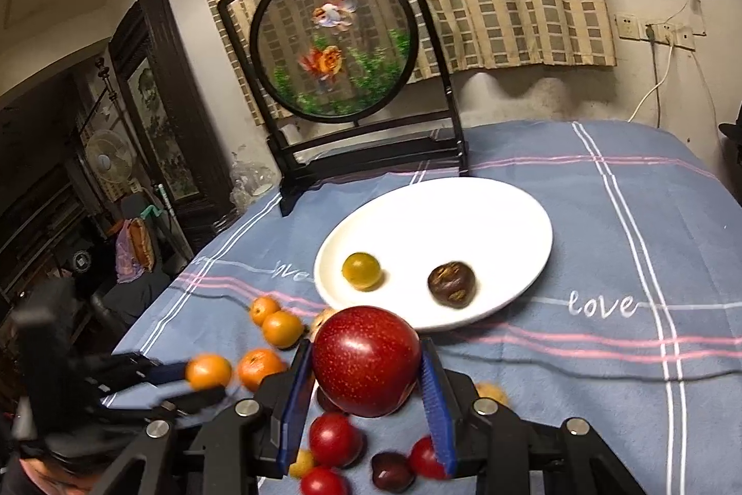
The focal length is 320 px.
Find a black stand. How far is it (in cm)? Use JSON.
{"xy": [335, 41], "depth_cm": 42.0}
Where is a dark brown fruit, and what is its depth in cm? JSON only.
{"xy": [450, 283], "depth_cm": 26.8}
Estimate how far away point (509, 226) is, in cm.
32.8
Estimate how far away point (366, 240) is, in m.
0.401
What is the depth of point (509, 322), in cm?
24.6
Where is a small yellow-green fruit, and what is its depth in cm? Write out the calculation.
Location: (360, 269)
Endpoints: (348, 256), (376, 285)
Size in pixels = √((376 - 348)² + (285 - 256)²) = 40 px
Actual size ≈ 4.1 cm
Depth = focal length × actual size / size in pixels = 320 × 4.1 / 40 = 32.8 cm
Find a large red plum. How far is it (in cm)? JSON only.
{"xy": [365, 361], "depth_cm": 10.5}
